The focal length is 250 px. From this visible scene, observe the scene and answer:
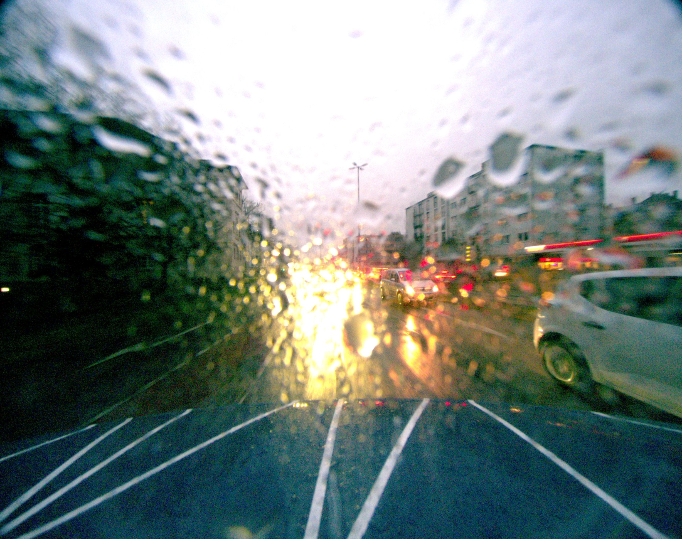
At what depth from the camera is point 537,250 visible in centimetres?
3277

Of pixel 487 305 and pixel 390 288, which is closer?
pixel 487 305

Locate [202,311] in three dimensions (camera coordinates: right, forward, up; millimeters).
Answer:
(-6315, 11537, -1907)

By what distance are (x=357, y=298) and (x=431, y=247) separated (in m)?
34.5

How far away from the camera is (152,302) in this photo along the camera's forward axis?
14.1m

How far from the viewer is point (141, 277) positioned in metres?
22.0

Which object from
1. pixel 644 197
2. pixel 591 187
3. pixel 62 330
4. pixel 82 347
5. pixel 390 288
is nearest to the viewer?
pixel 82 347

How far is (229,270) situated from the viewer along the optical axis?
89.5 feet

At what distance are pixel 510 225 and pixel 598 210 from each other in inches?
487

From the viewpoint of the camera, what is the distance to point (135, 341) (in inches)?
269

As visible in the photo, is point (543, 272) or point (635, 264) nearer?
point (543, 272)

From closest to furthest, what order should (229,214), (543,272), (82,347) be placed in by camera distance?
(82,347), (229,214), (543,272)

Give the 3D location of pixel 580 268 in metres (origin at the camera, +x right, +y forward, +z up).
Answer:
(34.94, 36.73, 0.17)

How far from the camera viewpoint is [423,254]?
61.9m

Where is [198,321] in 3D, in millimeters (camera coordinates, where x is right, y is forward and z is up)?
(-5340, 9512, -1944)

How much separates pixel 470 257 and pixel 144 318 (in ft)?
122

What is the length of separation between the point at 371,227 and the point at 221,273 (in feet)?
57.5

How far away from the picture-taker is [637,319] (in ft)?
8.75

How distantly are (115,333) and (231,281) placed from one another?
20581 millimetres

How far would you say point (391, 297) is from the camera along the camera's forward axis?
1184 cm

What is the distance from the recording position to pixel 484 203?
43.2m

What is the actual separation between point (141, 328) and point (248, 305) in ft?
19.8

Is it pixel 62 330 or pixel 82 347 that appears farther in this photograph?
pixel 62 330
